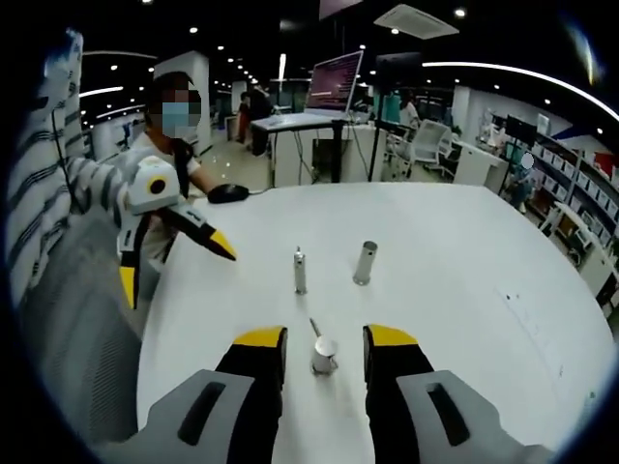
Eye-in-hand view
Question: the camera and the spot at (x=325, y=313) more than 40 centimetres apart?
Answer: nope

Question: Estimate how far the spot at (x=237, y=189) lies from the spot at (x=325, y=313) in the physical scene.
Answer: ~38.2 centimetres

Question: How far does the spot at (x=328, y=216) lie from the point of view of this shot?
Answer: ~43.0 centimetres

Question: Please compute the straight-line distance between the spot at (x=325, y=249) and the spot at (x=328, y=216).
Answer: ~10.9 centimetres

Question: From this vantage point, how far off is the spot at (x=325, y=249)?
Answer: ~34.3 centimetres

Question: what depth is the spot at (x=210, y=326) at
Answer: ~21.4 centimetres

Question: The spot at (x=237, y=189) is it farther from camera than the spot at (x=447, y=150)?
Answer: nope

Question: How far from the camera would you say the spot at (x=148, y=299) is?
Answer: ~23.2 centimetres

